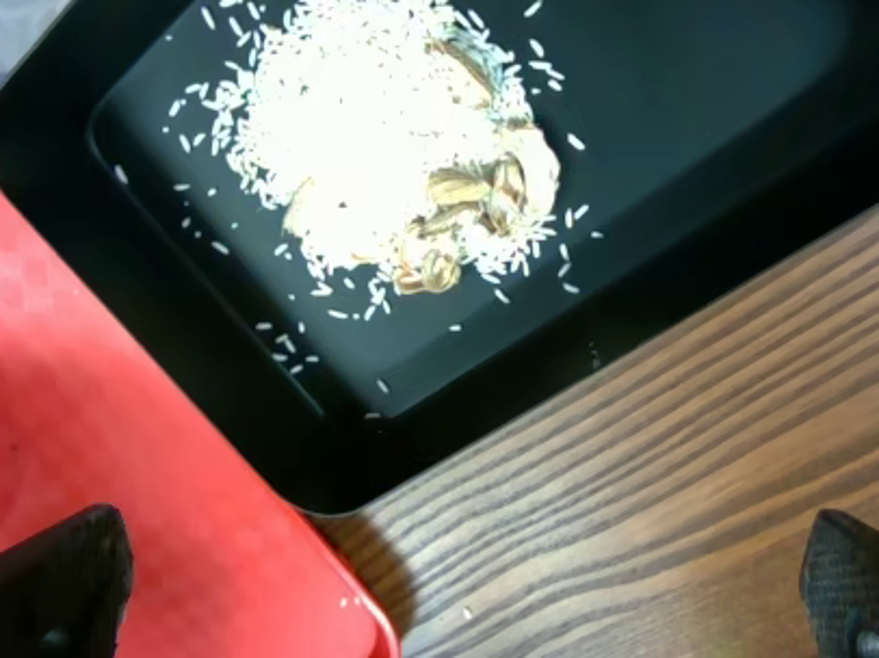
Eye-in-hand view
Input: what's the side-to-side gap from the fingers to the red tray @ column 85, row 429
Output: Left by 17.4 centimeters.
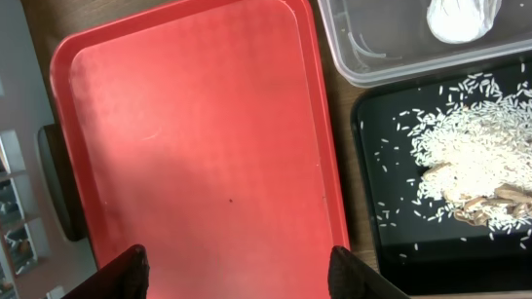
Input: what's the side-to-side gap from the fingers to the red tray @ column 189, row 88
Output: Left by 5.3 centimeters.
